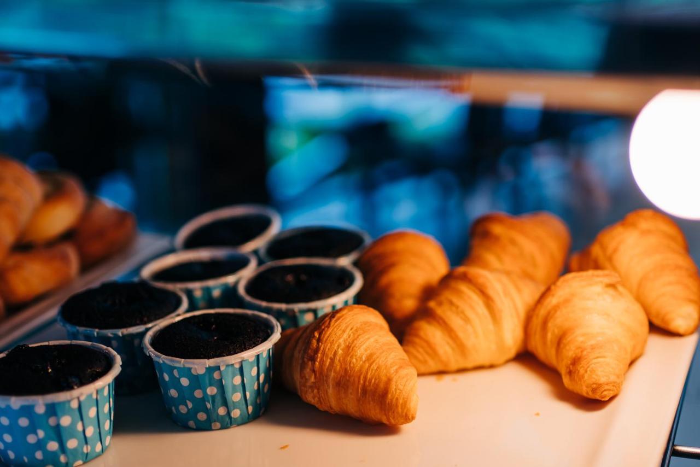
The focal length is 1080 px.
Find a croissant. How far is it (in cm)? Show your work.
Pixel: (350, 367)
Endpoints: (283, 336), (417, 399)
Size in pixels = √((417 - 283)² + (399 - 336)²) = 148 px
True size ≈ 7.7 cm
Distance = focal length × true size / size in pixels = 1080 × 7.7 / 148 = 56.2 cm
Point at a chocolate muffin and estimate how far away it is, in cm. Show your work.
Pixel: (119, 305)
Endpoints: (60, 311), (180, 299)
Size in pixels = √((180 - 60)² + (311 - 299)²) = 121 px
True size ≈ 6.9 cm
Distance = focal length × true size / size in pixels = 1080 × 6.9 / 121 = 61.6 cm
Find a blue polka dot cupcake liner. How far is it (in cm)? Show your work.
Pixel: (216, 380)
Endpoints: (162, 391), (271, 369)
Size in pixels = √((271 - 162)² + (391 - 369)²) = 111 px
True size ≈ 5.8 cm
Distance = focal length × true size / size in pixels = 1080 × 5.8 / 111 = 56.4 cm
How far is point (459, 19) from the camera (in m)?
0.649
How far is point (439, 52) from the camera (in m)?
0.655
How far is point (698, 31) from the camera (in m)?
0.583
